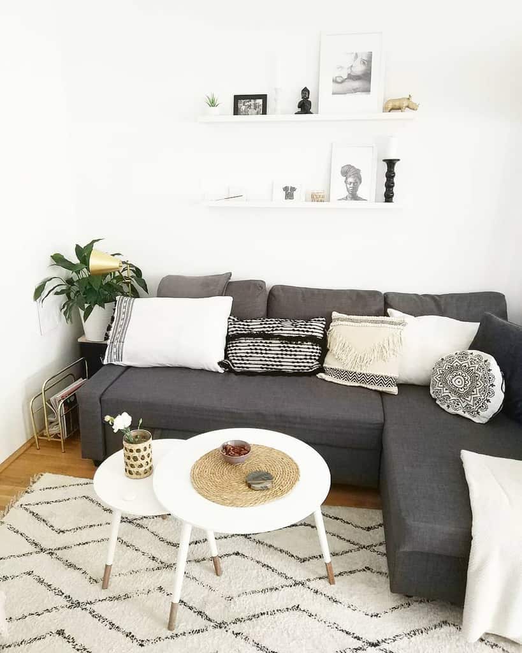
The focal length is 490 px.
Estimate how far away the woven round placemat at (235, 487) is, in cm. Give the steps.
Opposite edges: (191, 482), (299, 470)
Physical size ~ 37.0 cm
Size in pixels = sqrt((299 - 191)**2 + (482 - 470)**2) = 109 px
Depth = focal length * physical size / size in pixels = 490 * 37.0 / 109 = 166.3 cm
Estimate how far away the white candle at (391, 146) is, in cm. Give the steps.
Opposite edges: (391, 136), (391, 159)
Physical size ~ 12.6 cm
Size in pixels = 159 - 136 = 23 px
Depth = focal length * physical size / size in pixels = 490 * 12.6 / 23 = 268.4 cm
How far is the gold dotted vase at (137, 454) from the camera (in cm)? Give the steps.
Opposite edges: (137, 428), (138, 479)
Physical size ~ 17.5 cm
Size in pixels = sqrt((138 - 137)**2 + (479 - 428)**2) = 51 px
Depth = focal length * physical size / size in pixels = 490 * 17.5 / 51 = 168.1 cm
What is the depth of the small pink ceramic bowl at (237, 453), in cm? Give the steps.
Opposite edges: (220, 450), (251, 450)
Physical size ~ 10.9 cm
Size in pixels = 251 - 220 = 31 px
Depth = focal length * physical size / size in pixels = 490 * 10.9 / 31 = 172.3 cm
